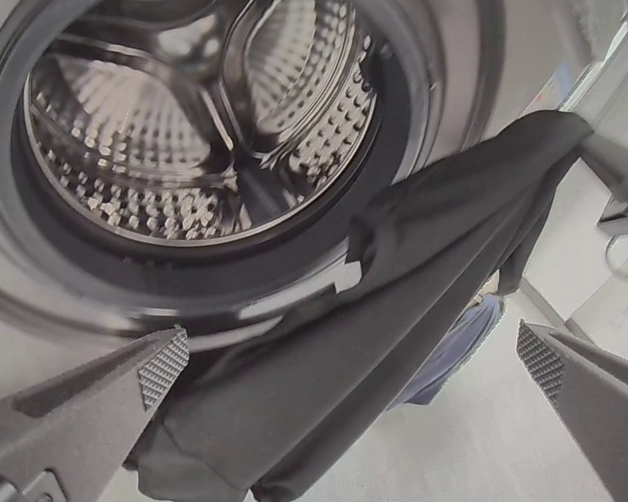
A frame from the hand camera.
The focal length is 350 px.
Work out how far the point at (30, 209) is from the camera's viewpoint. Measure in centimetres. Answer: 20.7 cm, roughly.
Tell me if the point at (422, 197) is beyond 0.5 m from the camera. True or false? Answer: false
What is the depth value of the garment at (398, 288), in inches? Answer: Close to 8.5 in.
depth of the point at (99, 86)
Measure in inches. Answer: I'd estimate 15.5 in.
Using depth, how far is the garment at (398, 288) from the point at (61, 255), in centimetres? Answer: Somewhere around 24.3 cm.
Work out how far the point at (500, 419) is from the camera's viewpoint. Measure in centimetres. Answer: It's roughly 104.7 cm from the lens.
